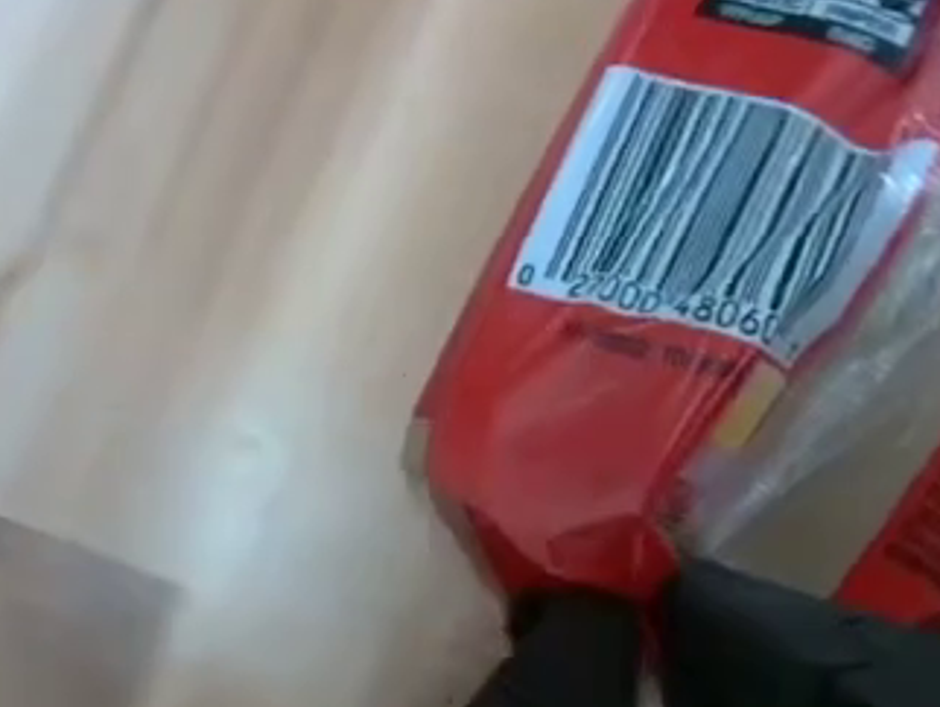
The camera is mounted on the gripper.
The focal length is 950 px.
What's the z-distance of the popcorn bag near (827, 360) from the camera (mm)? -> Approx. 107 mm
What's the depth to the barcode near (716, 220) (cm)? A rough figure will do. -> Approx. 11 cm
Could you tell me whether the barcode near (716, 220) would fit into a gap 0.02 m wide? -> No
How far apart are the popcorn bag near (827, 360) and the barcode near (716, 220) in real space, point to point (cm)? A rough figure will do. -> Approx. 2 cm
